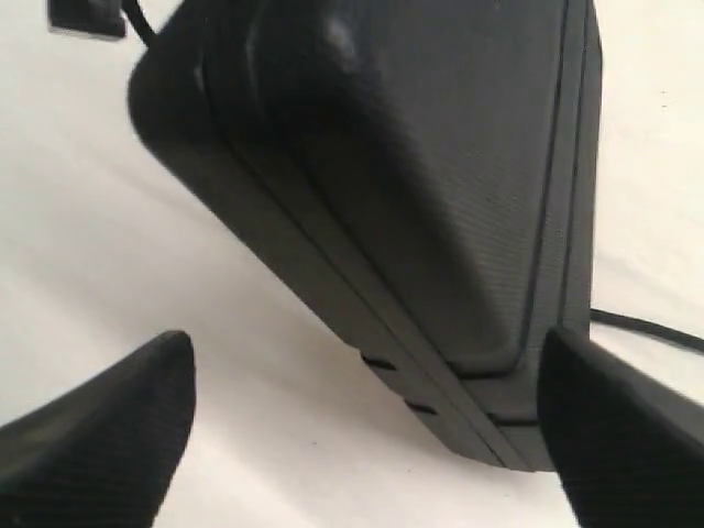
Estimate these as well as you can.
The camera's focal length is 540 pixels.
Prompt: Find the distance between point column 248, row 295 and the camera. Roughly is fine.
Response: about 29 cm

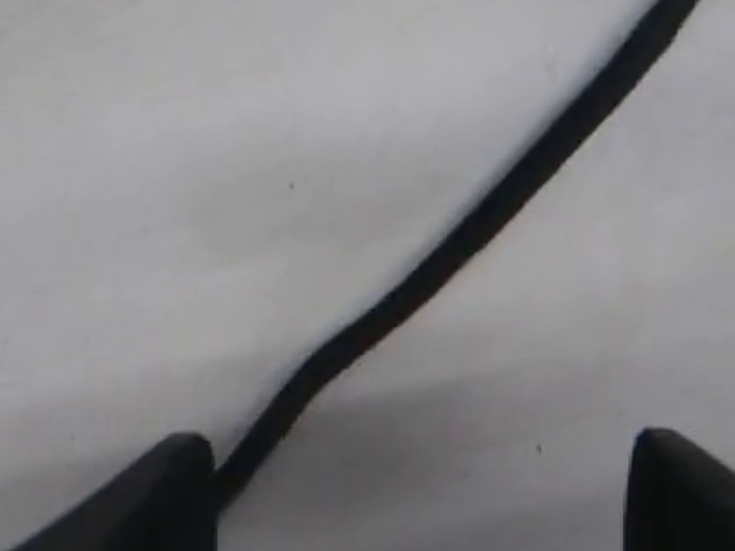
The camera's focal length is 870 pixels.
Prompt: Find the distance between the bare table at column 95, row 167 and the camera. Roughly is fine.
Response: about 18 cm

